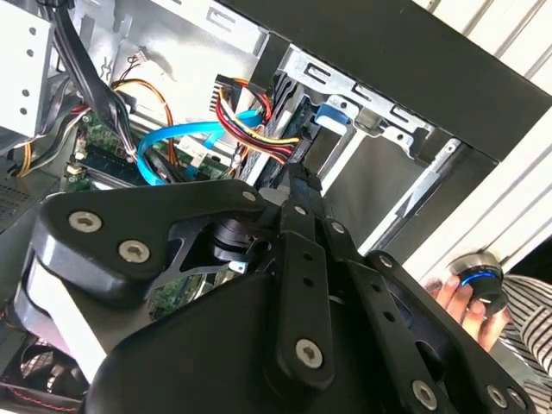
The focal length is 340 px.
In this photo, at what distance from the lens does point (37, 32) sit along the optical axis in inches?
5.94

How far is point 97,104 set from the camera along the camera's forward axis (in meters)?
0.211

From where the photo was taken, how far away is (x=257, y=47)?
148 mm

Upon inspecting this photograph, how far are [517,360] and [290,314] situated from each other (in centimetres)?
84.8

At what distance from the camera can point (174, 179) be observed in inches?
11.19

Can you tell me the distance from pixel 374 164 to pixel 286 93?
104mm

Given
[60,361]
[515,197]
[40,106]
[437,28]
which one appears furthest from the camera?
[515,197]

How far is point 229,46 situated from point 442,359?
11.44 inches

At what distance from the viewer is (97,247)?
67mm

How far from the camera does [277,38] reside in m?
0.145

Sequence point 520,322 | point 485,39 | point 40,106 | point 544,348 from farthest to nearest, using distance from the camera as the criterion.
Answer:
point 520,322 > point 544,348 > point 485,39 > point 40,106

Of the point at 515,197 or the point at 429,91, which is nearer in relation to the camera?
the point at 429,91

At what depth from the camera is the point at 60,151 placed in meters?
0.345

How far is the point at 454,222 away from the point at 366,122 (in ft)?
0.937

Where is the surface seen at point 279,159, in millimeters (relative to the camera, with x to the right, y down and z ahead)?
(3, -25, 187)

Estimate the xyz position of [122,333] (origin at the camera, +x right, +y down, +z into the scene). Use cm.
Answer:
(-2.9, 2.4, 6.4)

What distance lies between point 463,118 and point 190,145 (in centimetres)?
20.6

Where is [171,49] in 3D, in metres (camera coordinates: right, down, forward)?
(-0.092, -0.139, 0.302)

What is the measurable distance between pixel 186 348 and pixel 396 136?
0.514 ft

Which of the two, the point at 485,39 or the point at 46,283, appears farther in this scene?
the point at 485,39

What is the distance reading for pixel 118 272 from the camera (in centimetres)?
6.5

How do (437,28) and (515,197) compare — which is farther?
(515,197)

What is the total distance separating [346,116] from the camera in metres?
0.176
